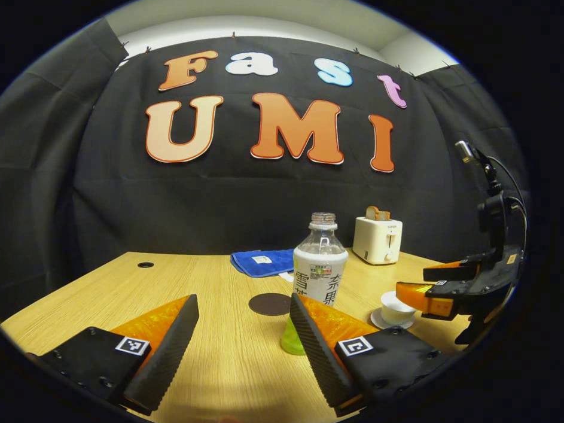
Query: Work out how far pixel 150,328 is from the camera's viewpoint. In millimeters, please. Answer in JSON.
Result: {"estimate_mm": 71}
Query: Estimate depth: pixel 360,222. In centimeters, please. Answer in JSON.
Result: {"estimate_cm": 69.6}
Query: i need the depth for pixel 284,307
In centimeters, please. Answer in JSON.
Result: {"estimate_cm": 34.3}
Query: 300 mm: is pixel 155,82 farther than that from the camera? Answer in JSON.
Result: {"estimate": true}
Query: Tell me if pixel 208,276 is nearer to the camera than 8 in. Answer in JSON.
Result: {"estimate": false}
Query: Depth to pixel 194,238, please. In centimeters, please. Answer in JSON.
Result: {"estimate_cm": 60.2}
